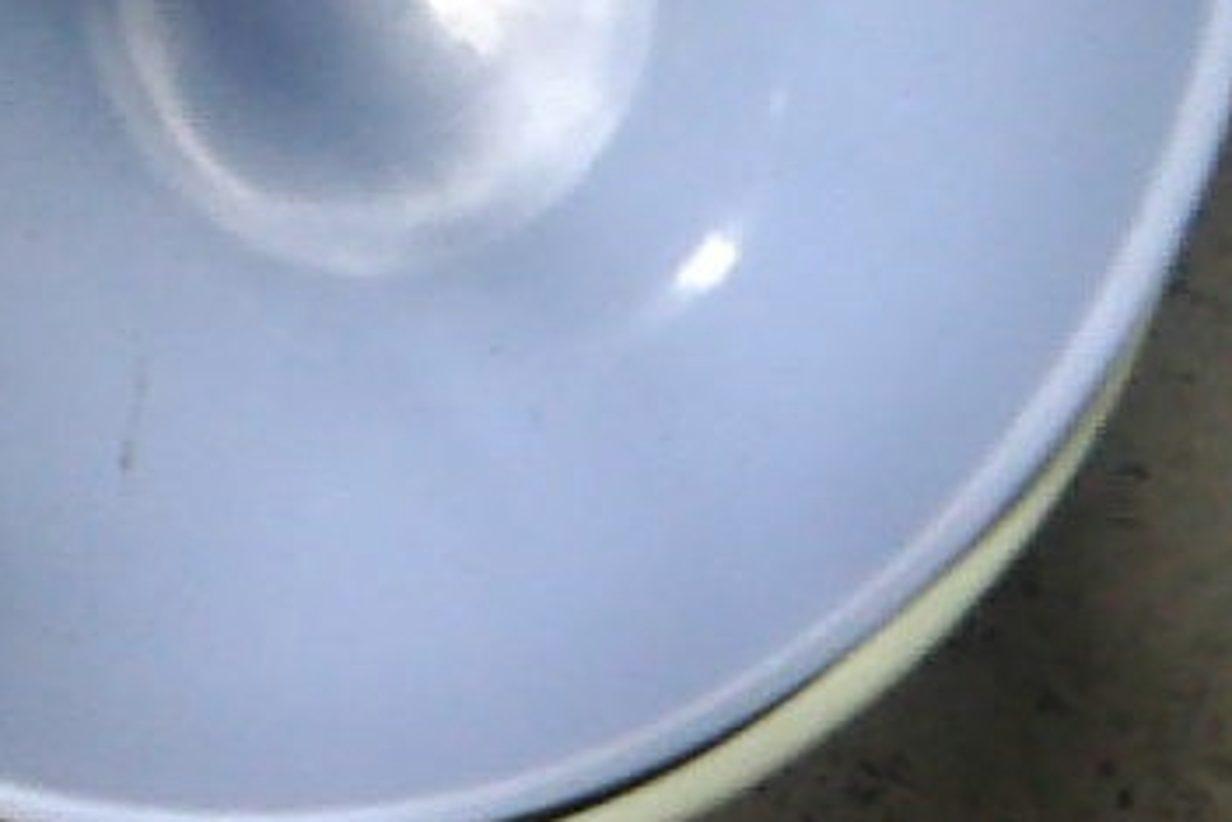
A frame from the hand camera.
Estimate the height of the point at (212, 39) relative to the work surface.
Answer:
Around 2.3 centimeters.
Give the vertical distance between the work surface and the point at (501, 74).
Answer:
Around 1.9 centimeters.
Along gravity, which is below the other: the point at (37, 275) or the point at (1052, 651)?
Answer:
The point at (1052, 651).
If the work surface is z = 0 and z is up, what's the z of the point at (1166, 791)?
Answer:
Around 0.0 centimeters.
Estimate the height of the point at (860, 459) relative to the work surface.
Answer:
Around 4.8 centimeters.
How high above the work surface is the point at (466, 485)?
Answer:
Around 2.5 centimeters.
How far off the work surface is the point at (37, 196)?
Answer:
Around 2.7 centimeters.
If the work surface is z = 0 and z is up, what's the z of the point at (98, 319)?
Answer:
Around 2.4 centimeters.
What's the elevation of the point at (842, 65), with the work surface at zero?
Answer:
Around 3.8 centimeters.
